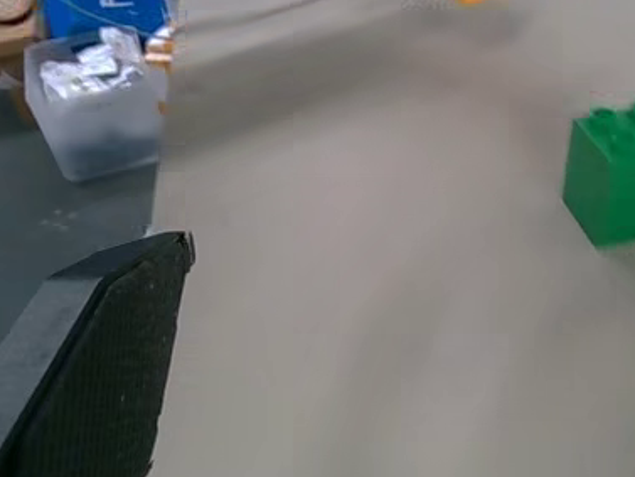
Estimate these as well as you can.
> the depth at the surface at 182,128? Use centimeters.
Close to 33.2 cm.
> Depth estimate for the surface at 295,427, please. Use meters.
The camera is 0.195 m from the surface at 295,427.
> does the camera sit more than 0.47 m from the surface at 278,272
no
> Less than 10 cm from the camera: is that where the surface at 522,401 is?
no
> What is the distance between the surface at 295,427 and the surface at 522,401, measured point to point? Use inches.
It comes to 2.6 in.
